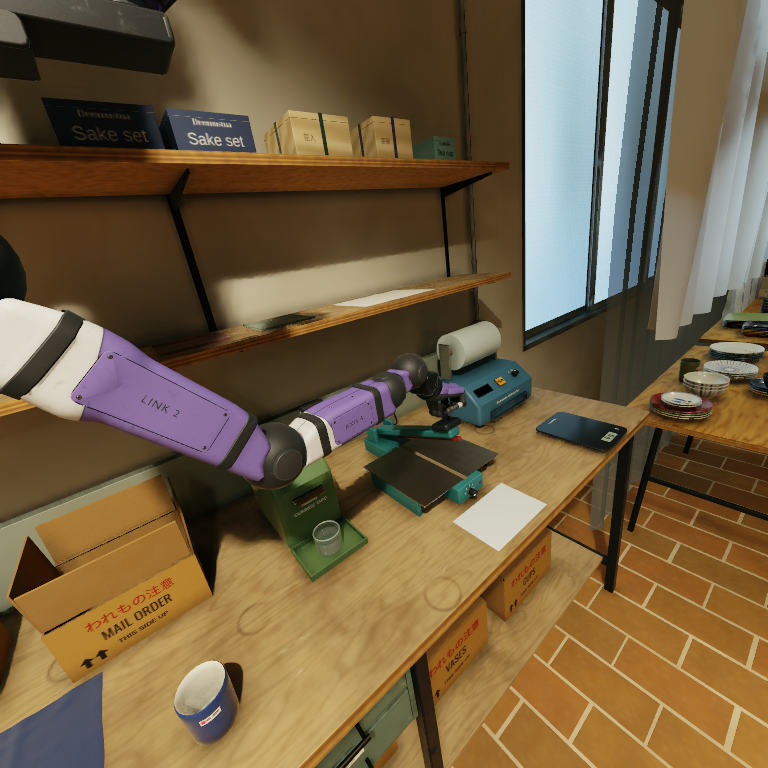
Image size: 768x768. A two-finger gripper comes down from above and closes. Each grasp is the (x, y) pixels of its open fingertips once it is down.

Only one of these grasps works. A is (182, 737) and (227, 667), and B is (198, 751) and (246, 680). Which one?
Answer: A

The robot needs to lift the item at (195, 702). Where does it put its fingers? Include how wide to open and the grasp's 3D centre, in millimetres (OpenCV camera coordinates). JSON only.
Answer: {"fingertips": [[175, 729], [235, 673]], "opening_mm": 90, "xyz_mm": [-266, 474, 524]}

